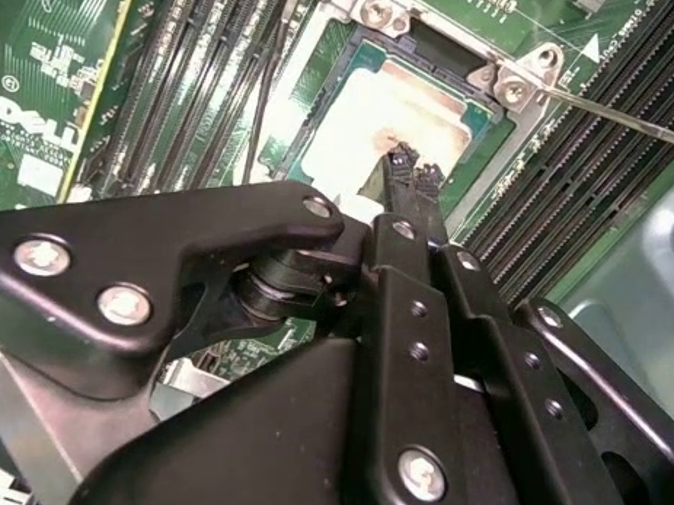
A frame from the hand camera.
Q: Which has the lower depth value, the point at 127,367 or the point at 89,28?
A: the point at 127,367
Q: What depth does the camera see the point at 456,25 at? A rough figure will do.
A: 16 cm
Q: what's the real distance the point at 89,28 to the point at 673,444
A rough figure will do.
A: 18 cm
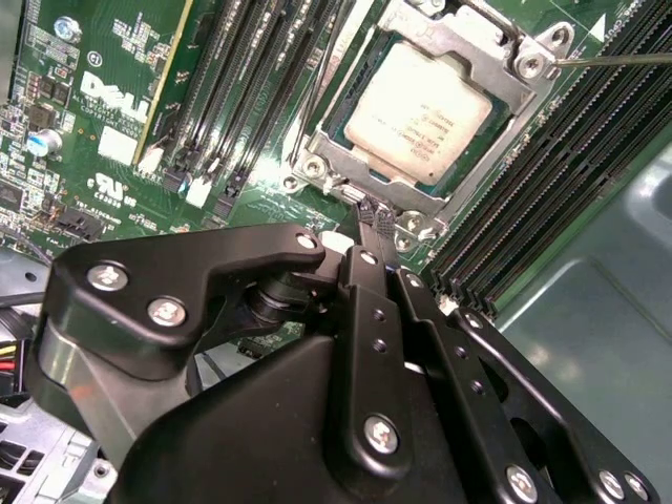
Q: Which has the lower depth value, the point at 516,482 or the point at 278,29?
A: the point at 516,482
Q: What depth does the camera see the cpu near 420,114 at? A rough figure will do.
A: 15 cm
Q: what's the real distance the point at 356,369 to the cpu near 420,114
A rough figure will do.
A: 10 cm
